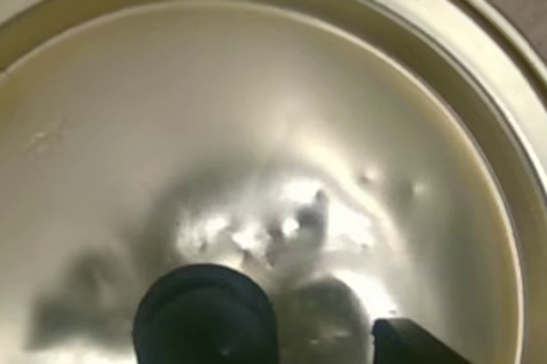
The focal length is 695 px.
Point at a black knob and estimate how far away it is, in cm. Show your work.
Location: (203, 346)
Opposite edges: (137, 358), (277, 338)
Size in the image = sqrt((277 - 137)^2 + (358 - 338)^2) = 141 px
Physical size: about 2.3 cm
Depth = focal length * physical size / size in the image = 695 * 2.3 / 141 = 11.3 cm
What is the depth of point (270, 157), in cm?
13.6
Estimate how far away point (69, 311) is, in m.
0.132
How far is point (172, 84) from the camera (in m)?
0.136
